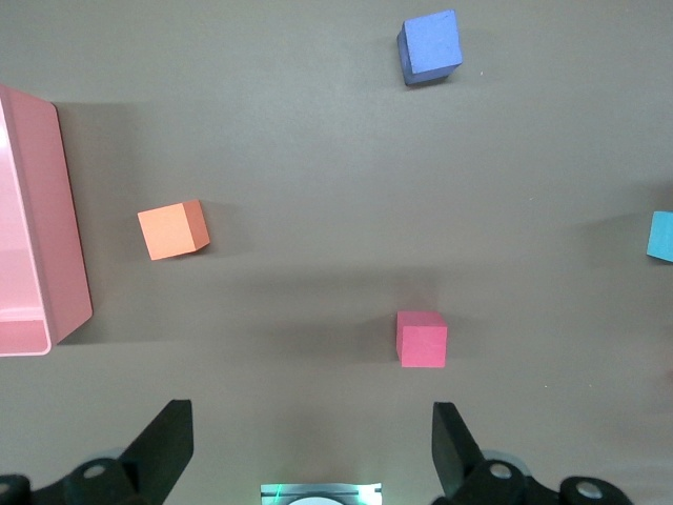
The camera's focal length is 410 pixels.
the blue block at (428, 42) along-axis offset from fingertips (centimetres):
32.3
the blue block at (428, 42) left or right of hand:
right
